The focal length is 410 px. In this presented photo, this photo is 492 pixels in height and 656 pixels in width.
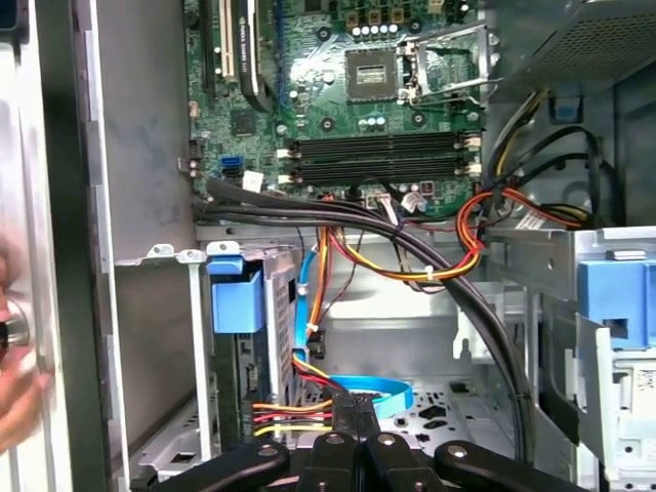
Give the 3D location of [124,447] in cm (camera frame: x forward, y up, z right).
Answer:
(21.0, -10.3, -10.6)

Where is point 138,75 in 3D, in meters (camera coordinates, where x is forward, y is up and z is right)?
(0.281, 0.122, -0.132)

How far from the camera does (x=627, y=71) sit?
0.274m

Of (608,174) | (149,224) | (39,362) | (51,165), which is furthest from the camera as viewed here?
(39,362)

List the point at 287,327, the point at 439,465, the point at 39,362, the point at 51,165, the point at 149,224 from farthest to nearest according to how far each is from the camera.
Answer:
the point at 39,362, the point at 149,224, the point at 287,327, the point at 51,165, the point at 439,465

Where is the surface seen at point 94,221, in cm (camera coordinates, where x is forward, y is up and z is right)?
(20.3, 1.4, -11.7)

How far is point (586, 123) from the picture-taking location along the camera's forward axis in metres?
0.326

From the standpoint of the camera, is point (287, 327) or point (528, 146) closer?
point (287, 327)

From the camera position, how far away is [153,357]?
0.281 metres

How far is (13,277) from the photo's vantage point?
0.394 meters

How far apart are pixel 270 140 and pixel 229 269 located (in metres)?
0.172

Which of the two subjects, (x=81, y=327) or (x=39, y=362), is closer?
(x=81, y=327)

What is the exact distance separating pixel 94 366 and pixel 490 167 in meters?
0.297

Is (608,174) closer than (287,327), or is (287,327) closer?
(287,327)

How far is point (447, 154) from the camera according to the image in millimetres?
327

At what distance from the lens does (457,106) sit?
32.0 centimetres

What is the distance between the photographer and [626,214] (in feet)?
1.016

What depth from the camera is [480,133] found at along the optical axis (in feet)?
1.038

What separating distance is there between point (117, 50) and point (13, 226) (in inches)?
9.54

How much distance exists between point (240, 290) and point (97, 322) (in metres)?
0.073

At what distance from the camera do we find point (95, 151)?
0.202 meters

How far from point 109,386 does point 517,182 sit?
318 millimetres

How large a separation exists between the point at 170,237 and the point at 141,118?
90mm
